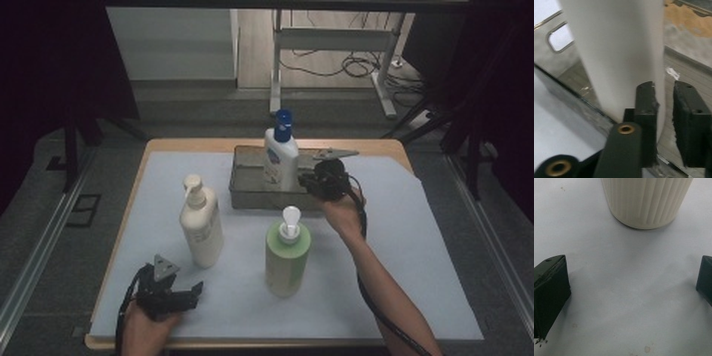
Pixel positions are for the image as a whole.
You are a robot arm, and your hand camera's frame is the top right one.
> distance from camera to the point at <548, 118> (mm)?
237
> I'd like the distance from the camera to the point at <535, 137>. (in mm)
225
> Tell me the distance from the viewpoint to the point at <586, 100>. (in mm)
147
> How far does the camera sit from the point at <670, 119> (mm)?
210
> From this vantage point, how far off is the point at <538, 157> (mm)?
212
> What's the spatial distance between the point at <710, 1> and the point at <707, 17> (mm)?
1403
